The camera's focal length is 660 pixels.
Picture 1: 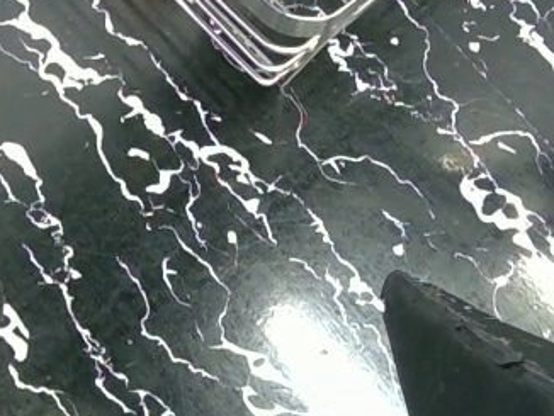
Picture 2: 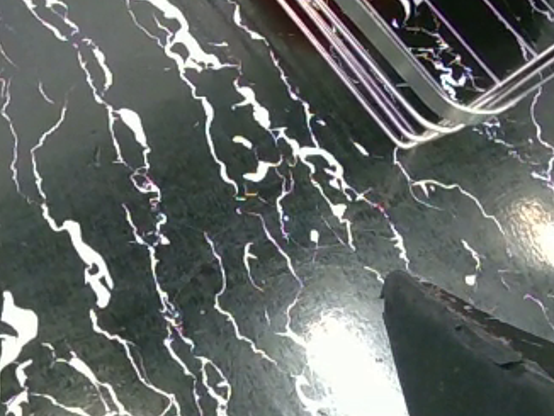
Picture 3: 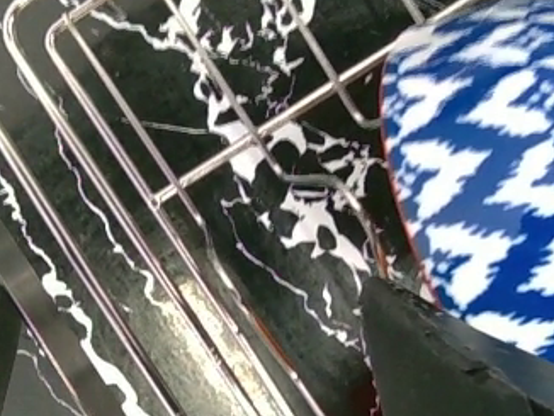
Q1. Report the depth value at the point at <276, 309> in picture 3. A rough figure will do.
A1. 10 inches

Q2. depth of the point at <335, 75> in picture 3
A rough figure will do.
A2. 9 inches

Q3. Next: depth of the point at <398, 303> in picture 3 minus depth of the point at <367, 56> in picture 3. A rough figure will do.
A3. -4 inches

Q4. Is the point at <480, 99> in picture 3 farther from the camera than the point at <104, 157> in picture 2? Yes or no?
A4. no

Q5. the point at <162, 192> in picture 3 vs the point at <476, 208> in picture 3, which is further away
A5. the point at <162, 192> in picture 3

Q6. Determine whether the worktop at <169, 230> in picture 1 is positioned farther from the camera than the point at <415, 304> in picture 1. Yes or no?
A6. yes

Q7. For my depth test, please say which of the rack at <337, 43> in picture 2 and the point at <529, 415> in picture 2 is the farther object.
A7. the rack at <337, 43> in picture 2

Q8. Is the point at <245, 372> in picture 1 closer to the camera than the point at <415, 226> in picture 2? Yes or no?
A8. yes

